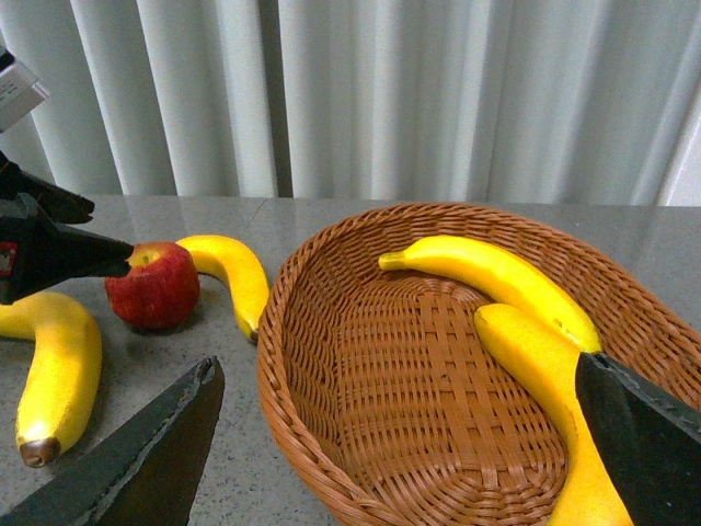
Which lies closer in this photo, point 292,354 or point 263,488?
point 263,488

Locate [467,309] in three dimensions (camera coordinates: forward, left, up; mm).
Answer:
(371, -98, -35)

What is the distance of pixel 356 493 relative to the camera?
167 millimetres

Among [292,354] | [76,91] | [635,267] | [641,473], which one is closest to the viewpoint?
[641,473]

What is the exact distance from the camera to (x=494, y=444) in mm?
257

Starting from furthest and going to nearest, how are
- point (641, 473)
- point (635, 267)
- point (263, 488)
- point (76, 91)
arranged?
point (76, 91)
point (635, 267)
point (263, 488)
point (641, 473)

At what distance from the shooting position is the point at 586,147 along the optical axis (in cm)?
61.0

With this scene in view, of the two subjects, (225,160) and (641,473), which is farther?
(225,160)

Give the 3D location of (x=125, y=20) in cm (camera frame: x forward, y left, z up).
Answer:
(55.3, 28.9, 31.8)

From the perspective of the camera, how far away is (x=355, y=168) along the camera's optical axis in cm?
64.9

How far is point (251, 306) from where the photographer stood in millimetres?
345

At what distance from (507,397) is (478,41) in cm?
44.7

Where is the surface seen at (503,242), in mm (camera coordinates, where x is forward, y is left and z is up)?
(402, -140, 24)

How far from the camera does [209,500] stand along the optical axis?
23.8 centimetres

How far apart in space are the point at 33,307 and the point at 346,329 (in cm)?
24.2

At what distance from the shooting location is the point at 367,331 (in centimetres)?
34.6

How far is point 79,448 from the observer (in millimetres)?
265

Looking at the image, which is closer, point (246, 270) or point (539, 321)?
point (539, 321)

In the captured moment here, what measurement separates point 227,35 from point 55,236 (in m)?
0.407

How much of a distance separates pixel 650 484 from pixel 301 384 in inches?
7.97

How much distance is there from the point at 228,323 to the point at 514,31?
49.8 cm

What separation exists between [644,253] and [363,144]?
37.9 centimetres

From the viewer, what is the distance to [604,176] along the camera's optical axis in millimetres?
629
